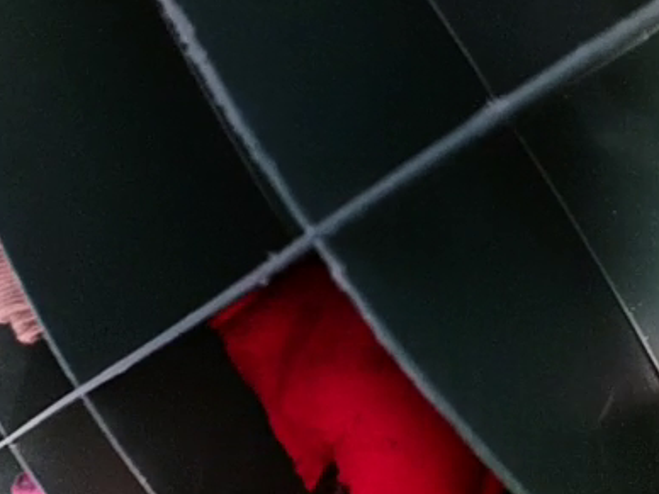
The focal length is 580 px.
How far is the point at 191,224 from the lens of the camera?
0.381 ft

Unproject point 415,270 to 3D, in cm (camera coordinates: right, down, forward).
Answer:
(0.9, 0.2, 5.8)

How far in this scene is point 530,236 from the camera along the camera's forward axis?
0.276 ft

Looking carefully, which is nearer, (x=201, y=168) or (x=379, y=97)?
(x=379, y=97)

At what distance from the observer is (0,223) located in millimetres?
87

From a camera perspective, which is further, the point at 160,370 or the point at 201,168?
the point at 201,168

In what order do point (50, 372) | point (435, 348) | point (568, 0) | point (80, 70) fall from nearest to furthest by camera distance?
point (435, 348) → point (568, 0) → point (80, 70) → point (50, 372)

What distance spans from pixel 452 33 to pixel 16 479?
174 mm

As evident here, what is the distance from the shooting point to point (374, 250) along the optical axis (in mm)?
55

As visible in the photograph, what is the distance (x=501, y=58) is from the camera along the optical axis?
0.10 meters

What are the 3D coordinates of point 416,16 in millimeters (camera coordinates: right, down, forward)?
(14, -40, 92)

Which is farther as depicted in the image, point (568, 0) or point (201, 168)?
point (201, 168)

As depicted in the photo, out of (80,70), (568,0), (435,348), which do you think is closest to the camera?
(435,348)

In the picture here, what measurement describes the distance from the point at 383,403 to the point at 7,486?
14.8 centimetres

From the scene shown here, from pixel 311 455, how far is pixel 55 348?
0.05 meters

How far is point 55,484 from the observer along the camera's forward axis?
4.90 inches

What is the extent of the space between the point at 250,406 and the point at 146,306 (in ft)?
0.10

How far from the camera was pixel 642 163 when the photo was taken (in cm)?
9.0

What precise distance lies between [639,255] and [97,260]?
0.10 m

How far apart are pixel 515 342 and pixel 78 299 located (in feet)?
0.23

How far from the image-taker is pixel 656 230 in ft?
0.30

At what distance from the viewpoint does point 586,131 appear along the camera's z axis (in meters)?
0.09

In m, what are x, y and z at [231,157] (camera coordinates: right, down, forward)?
(-0.023, -0.021, 0.132)
